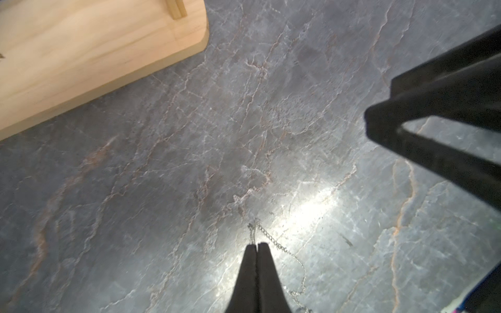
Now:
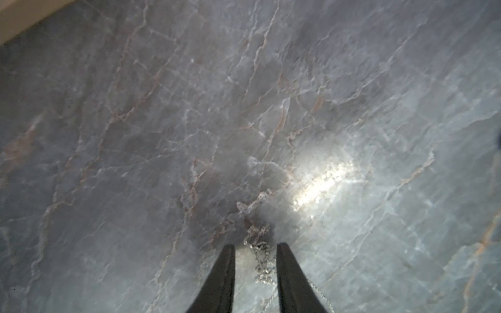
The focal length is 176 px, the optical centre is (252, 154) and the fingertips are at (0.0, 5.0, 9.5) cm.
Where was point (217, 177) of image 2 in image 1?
[221, 178]
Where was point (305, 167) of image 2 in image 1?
[277, 172]
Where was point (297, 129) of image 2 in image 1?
[271, 149]
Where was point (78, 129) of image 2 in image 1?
[136, 145]
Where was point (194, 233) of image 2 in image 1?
[204, 216]
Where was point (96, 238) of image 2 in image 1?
[136, 220]
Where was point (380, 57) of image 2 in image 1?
[317, 109]
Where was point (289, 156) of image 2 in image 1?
[267, 165]
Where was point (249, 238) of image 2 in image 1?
[241, 221]
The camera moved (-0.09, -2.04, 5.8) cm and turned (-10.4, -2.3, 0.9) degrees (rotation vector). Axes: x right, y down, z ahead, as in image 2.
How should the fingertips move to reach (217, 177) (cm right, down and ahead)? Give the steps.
Match in image 1: (221, 178)
Lens distortion: small
Without the rotation = (221, 178) rotated by (10.4, 2.3, -0.9) degrees = (229, 146)
Parallax in y = 146 - 177 = -31 px
Pixels from centre = 146 - 154 = -8 px
Depth = (focal length * move down - pixels from centre * move ahead) / parallax = (176 * (-2.04) - (-8) * 5.8) / (-31) = (-359.04 - (-46.4)) / (-31) = -312.64 / (-31) = 10.1 cm
Right of the camera = (x - centre x) * depth / focal length = (217 - 252) * 10.1 / 176 = -2.0 cm
Down from the camera = (y - centre y) * depth / focal length = (177 - 154) * 10.1 / 176 = 1.3 cm
From the fingertips = (right, down, depth) - fingertips = (-2.0, 1.3, 10.1) - (0.0, 5.0, 9.5) = (-2.0, -3.7, 0.6) cm
Between the fingers? no
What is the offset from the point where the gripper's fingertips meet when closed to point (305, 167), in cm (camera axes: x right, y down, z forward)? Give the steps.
Match in image 1: (277, 172)
Lens distortion: small
Without the rotation = (277, 172) rotated by (10.4, 2.3, -0.9) degrees = (284, 140)
Parallax in y = 140 - 167 = -27 px
Pixels from centre = 140 - 154 = -14 px
Depth = (focal length * move down - pixels from centre * move ahead) / parallax = (176 * (-2.04) - (-14) * 5.8) / (-27) = (-359.04 - (-81.2)) / (-27) = -277.84 / (-27) = 10.3 cm
Right of the camera = (x - centre x) * depth / focal length = (305 - 252) * 10.3 / 176 = 3.1 cm
Down from the camera = (y - centre y) * depth / focal length = (167 - 154) * 10.3 / 176 = 0.8 cm
From the fingertips = (right, down, depth) - fingertips = (3.1, 0.8, 10.3) - (0.0, 5.0, 9.5) = (3.1, -4.2, 0.8) cm
Between the fingers? no
